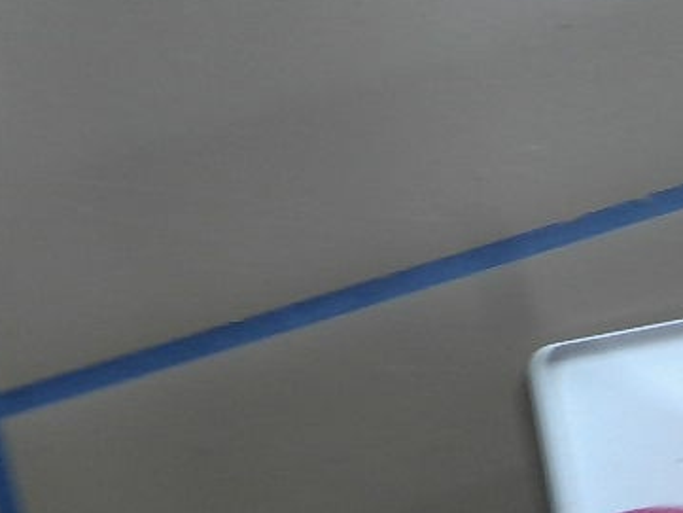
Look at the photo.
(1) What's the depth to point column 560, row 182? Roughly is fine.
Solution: 36 cm
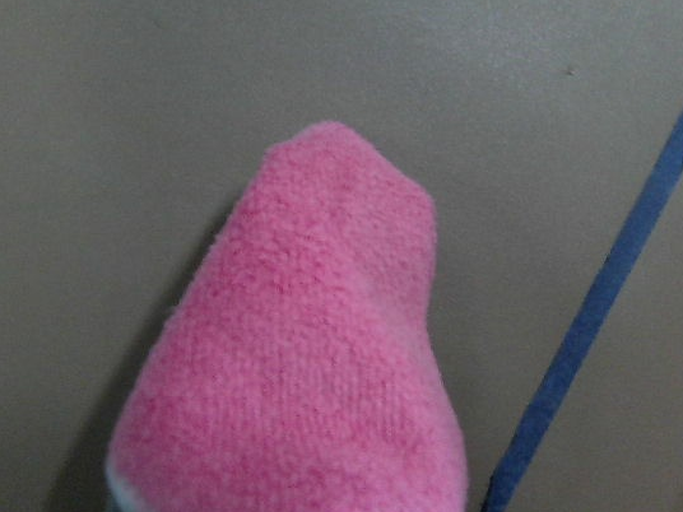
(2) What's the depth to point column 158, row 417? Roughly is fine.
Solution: 13 cm
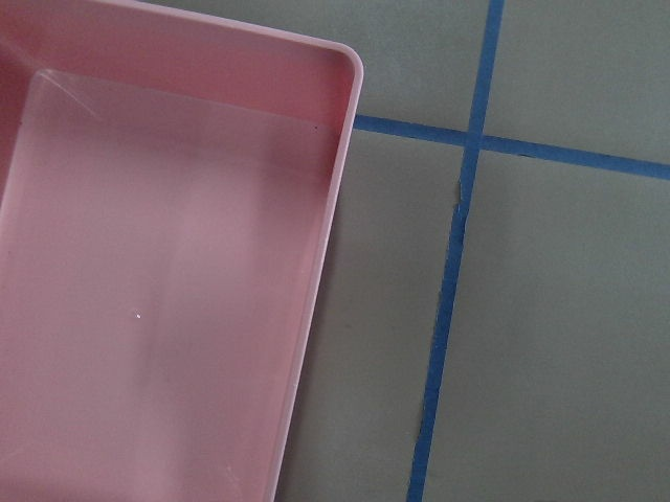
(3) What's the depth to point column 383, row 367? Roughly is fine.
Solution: 33 cm
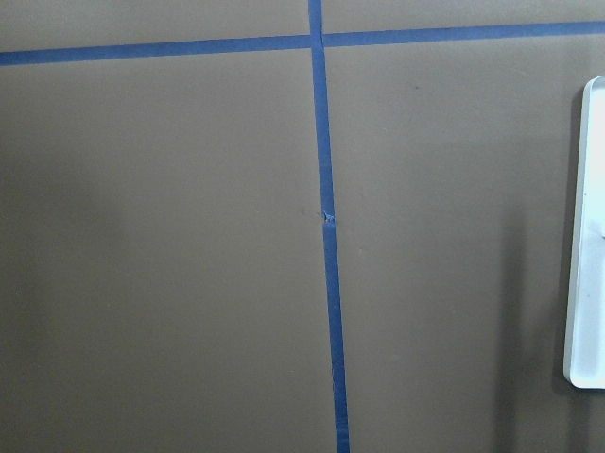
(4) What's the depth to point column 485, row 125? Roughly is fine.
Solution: 34 cm
